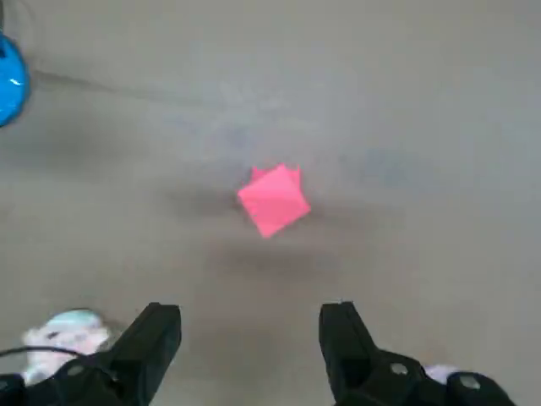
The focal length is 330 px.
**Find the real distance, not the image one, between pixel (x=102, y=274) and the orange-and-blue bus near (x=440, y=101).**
I can't find the orange-and-blue bus in this picture.

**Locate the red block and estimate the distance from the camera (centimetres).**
(x=273, y=200), 35.8 cm

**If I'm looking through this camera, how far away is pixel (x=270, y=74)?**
Approximately 45.4 cm

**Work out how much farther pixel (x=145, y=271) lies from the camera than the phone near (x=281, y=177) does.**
There isn't a phone in this view.

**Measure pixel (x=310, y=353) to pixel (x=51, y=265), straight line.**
Approximately 41.9 cm

